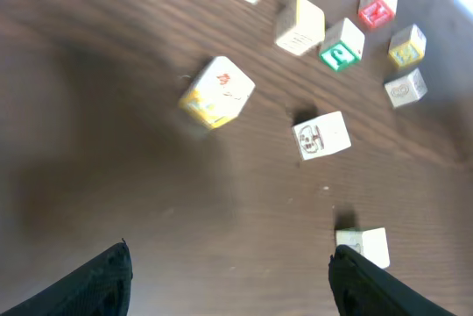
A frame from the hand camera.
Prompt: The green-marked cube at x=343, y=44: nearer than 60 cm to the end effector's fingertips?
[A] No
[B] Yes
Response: B

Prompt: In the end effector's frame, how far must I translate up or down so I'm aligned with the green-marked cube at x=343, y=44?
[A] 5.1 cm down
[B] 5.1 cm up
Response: B

